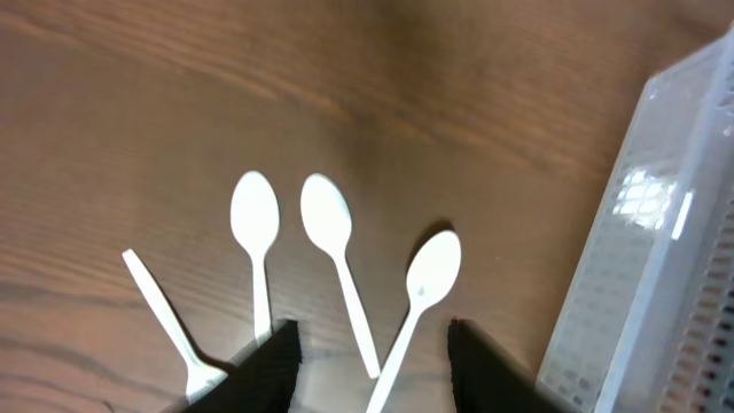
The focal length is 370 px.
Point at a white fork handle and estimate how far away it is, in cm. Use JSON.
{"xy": [149, 287], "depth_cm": 28.7}
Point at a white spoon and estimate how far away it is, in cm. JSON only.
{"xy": [254, 213], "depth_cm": 29.4}
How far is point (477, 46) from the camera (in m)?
0.320
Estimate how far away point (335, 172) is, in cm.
30.5
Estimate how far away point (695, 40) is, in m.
0.341
